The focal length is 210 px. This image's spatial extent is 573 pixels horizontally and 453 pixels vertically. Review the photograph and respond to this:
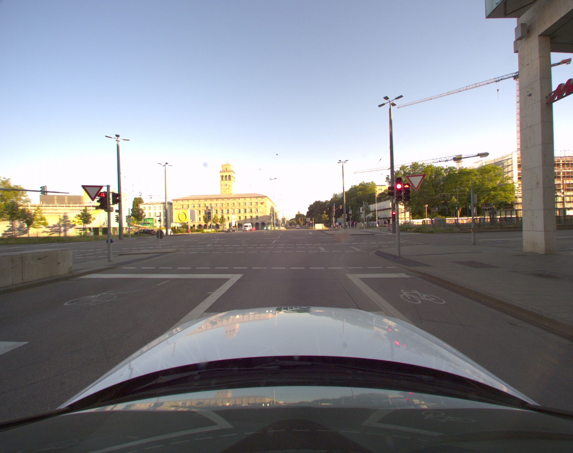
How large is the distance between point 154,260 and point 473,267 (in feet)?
41.9

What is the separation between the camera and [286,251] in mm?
12450

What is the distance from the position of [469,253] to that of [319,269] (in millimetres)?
7700

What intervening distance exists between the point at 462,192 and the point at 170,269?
81472mm

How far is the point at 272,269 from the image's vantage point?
24.9ft

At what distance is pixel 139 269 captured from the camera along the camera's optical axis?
7.70 m

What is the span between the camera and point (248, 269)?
24.5 feet

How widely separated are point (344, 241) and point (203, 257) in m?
11.2

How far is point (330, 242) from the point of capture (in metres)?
16.8

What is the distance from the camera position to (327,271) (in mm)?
7151

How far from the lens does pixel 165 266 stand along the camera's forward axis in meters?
8.32

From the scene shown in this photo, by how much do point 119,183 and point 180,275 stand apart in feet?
106

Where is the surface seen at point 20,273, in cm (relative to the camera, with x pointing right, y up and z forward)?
(-689, -122, 547)

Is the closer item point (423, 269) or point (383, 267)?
point (423, 269)

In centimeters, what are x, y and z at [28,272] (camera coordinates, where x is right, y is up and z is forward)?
(-688, -123, 563)

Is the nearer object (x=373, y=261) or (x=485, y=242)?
(x=373, y=261)

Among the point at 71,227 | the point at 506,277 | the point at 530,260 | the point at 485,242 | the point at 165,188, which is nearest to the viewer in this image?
the point at 506,277

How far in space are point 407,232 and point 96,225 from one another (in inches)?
3000

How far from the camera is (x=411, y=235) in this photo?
20596 mm

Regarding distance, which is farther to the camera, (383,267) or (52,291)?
(383,267)

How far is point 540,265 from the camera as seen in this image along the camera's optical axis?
7106 millimetres

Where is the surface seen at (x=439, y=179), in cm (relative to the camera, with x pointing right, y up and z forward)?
(5219, 1600, 7525)

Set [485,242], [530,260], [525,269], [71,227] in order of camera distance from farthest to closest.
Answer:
[71,227] > [485,242] > [530,260] > [525,269]
